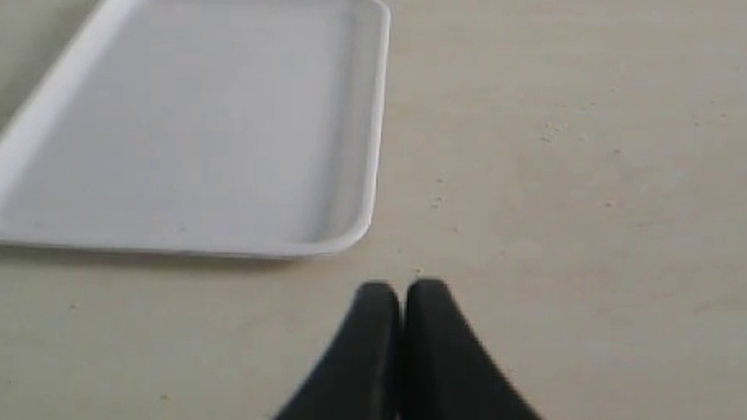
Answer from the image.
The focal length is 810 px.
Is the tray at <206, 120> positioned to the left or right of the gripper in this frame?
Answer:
Left
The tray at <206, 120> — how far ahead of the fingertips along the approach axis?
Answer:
33.0 centimetres
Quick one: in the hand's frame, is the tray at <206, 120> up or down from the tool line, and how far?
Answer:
8.7 centimetres down
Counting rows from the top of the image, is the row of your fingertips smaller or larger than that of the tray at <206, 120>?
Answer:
Larger
